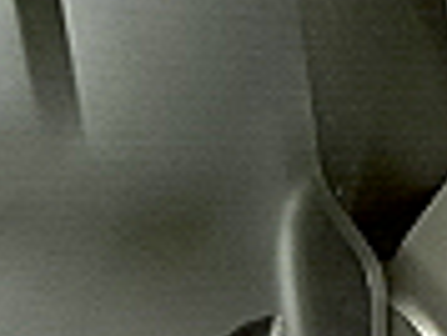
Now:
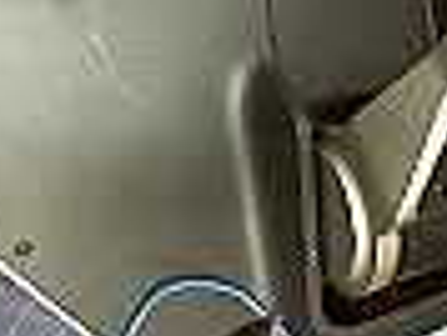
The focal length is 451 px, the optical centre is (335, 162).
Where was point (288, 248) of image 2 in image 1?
out of view
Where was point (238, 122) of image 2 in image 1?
[290, 274]
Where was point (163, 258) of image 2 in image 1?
out of view
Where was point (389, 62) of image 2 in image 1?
[434, 162]
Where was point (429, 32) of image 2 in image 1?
out of view
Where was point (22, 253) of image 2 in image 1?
out of view
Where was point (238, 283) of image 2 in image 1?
out of view
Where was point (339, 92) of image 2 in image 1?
[385, 204]
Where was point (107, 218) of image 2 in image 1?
out of view
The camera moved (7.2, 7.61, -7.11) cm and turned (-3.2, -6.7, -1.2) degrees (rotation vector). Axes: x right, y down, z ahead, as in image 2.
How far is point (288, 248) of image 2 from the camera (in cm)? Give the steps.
Same point in image 1: out of view, so can't triangulate
Depth ≈ 33.9 cm
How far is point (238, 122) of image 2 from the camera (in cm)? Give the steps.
Same point in image 1: (290, 274)
Lens distortion: small
Corrected for the turn = (290, 274) rotated by (3.2, 6.7, 1.2) degrees = (341, 247)
Parallax in y = 247 − 122 = 125 px
Pixels from centre = 247 − 162 = 85 px
Depth = (focal length × move down − pixels from centre × move ahead) / parallax = (451 × 7.61 − 85 × (-7.11)) / 125 = (3432.11 − (-604.35)) / 125 = 4036.46 / 125 = 32.3 cm
